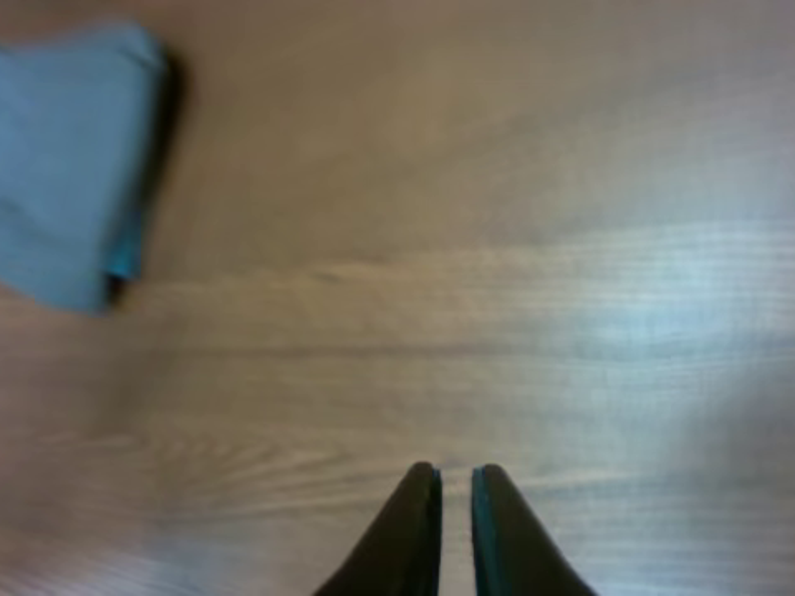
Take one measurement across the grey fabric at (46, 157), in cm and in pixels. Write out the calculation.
True span ≈ 26.9 cm
Opposite edges: (43, 302), (50, 41)
Apparent span = sqrt((50 - 43)^2 + (302 - 41)^2) = 261 px
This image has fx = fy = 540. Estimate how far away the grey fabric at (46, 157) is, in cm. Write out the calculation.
Distance from the camera = focal length * true span / apparent span = 540 * 26.9 / 261 = 55.7 cm
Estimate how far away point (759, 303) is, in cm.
33.8
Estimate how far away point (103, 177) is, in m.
0.532
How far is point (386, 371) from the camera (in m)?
0.447
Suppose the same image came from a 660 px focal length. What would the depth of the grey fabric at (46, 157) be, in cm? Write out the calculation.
Distance from the camera = focal length * true span / apparent span = 660 * 26.9 / 261 = 68.0 cm
